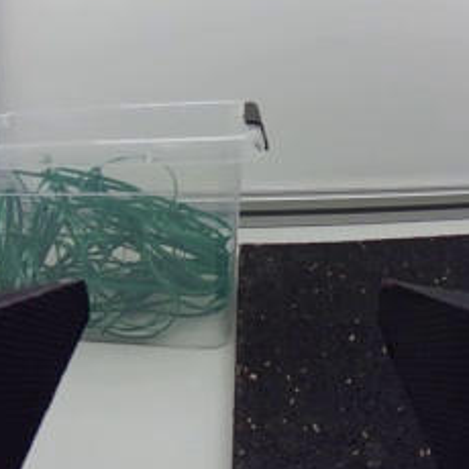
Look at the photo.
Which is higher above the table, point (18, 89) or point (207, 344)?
Point (18, 89)
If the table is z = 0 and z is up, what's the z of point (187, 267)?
~7.8 centimetres
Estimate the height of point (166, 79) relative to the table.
~18.9 centimetres
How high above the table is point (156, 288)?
~5.9 centimetres
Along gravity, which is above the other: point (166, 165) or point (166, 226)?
Point (166, 165)
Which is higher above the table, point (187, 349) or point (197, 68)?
Point (197, 68)
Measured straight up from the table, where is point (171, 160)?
~16.2 centimetres
